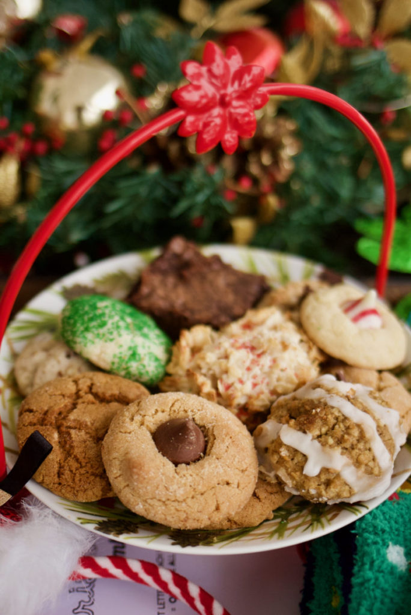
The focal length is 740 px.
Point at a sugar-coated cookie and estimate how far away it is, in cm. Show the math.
Pixel: (180, 480)
Edge pixels: (104, 439), (255, 484)
Size in the image = sqrt((255 - 104)^2 + (484 - 439)^2) = 158 px
Physical size: about 6.0 cm
Distance from the camera = focal length * physical size / size in the image = 740 * 6.0 / 158 = 28.1 cm
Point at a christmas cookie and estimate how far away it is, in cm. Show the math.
Pixel: (243, 361)
Edge pixels: (167, 372), (322, 354)
Size in the image = sqrt((322 - 167)^2 + (372 - 354)^2) = 156 px
Physical size: about 6.9 cm
Distance from the camera = focal length * physical size / size in the image = 740 * 6.9 / 156 = 32.7 cm
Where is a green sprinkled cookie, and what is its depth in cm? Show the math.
Pixel: (116, 337)
Edge pixels: (63, 308), (165, 364)
Size in the image = sqrt((165 - 63)^2 + (364 - 308)^2) = 116 px
Physical size: about 5.2 cm
Distance from the camera = focal length * physical size / size in the image = 740 * 5.2 / 116 = 33.2 cm
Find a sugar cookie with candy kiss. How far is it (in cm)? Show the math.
Pixel: (353, 327)
Edge pixels: (304, 300), (404, 355)
Size in the image = sqrt((404 - 304)^2 + (355 - 300)^2) = 114 px
Physical size: about 5.3 cm
Distance from the camera = focal length * physical size / size in the image = 740 * 5.3 / 114 = 34.4 cm
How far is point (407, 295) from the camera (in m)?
0.413
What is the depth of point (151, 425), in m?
0.286
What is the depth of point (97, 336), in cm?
32.1
